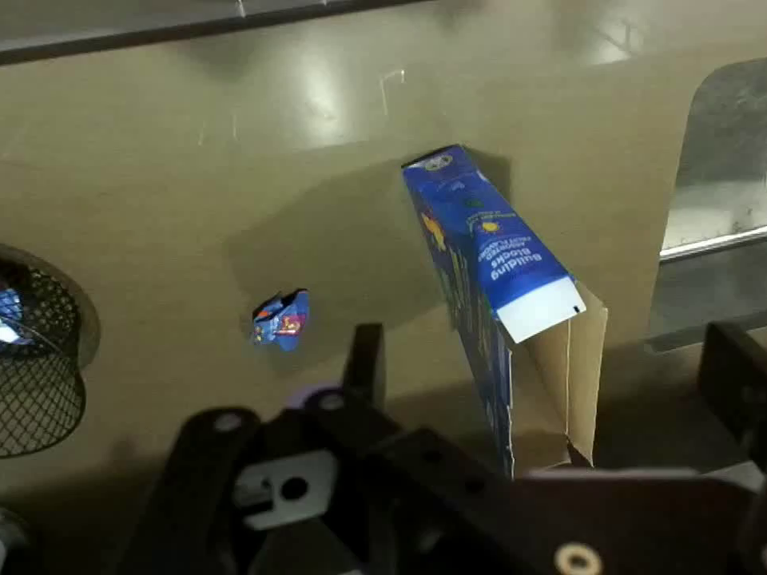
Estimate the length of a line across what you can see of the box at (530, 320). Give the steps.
Physical size ≈ 24.1 cm
Opposite edges: (480, 172), (573, 447)
Size in the image = √((573 - 480)² + (447 - 172)²) = 290 px
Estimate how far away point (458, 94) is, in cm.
50.8
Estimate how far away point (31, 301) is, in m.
0.525
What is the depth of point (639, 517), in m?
0.088
